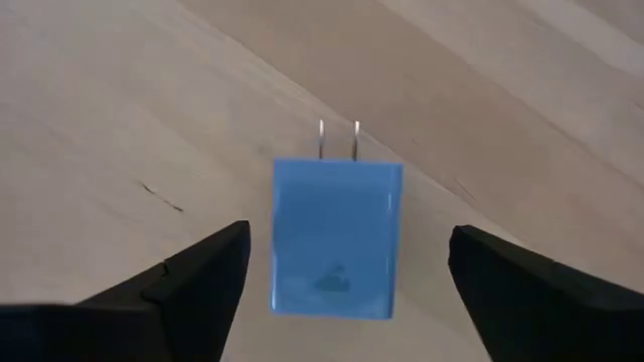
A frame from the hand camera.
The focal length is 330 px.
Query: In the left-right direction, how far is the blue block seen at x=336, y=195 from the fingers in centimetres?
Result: 0.5 centimeters left
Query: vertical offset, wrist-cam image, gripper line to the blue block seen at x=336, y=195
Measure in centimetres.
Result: 1.0 centimeters up
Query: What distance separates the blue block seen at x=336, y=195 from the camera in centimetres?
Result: 11.3 centimeters
